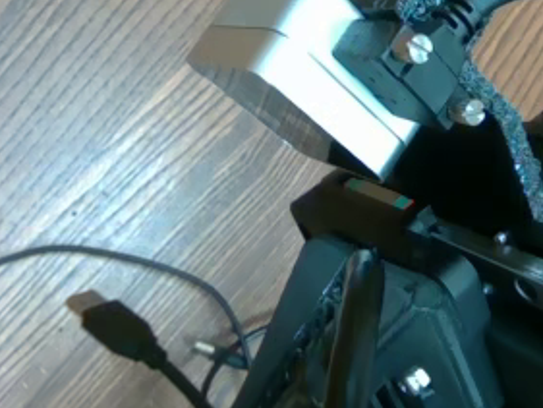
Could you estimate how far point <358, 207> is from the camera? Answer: I'd say 16.8 centimetres.
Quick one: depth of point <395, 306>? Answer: Around 13.2 centimetres.
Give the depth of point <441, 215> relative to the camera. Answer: 15.8 centimetres.
